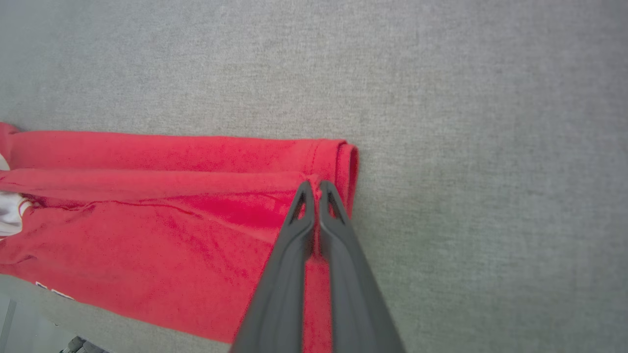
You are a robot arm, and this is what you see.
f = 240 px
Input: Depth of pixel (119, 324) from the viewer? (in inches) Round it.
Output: 7 inches.
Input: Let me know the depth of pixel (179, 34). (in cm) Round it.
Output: 21 centimetres.
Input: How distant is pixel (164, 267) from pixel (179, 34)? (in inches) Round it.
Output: 8 inches.
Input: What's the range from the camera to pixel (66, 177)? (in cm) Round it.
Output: 18 centimetres.
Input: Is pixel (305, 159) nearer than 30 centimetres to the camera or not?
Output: Yes.
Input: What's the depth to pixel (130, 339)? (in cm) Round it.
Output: 18 centimetres.
